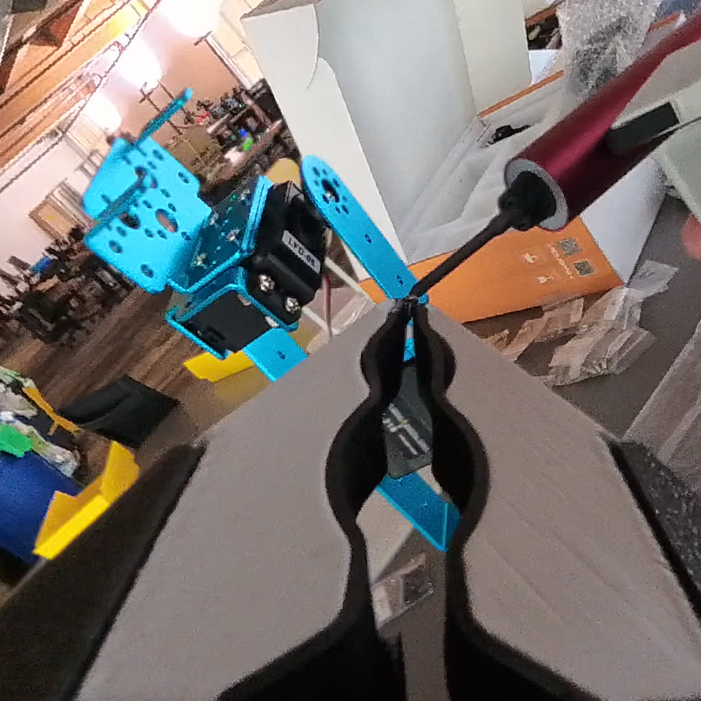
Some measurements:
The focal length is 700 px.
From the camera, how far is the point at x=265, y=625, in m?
roughly 0.071m
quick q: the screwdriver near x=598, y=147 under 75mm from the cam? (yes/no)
no
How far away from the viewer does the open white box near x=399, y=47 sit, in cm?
roughly 75.3cm
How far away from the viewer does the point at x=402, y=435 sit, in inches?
roughly 9.6in
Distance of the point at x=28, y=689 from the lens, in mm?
roughly 67mm
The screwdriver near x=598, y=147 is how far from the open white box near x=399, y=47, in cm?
roughly 65.9cm
